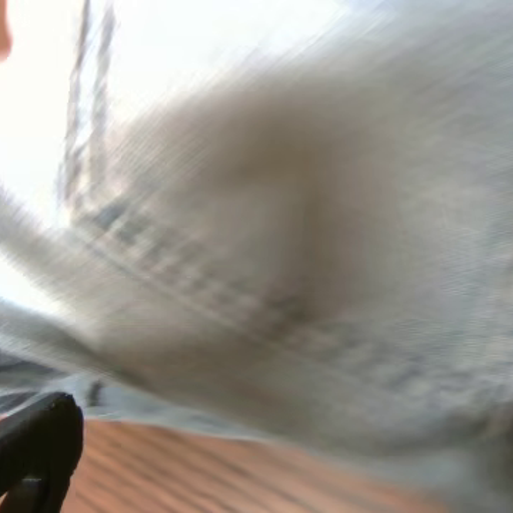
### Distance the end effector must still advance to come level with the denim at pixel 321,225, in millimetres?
48 mm more.

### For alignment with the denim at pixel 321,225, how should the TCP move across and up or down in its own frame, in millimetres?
You'd move 5 mm to the right and 24 mm up.

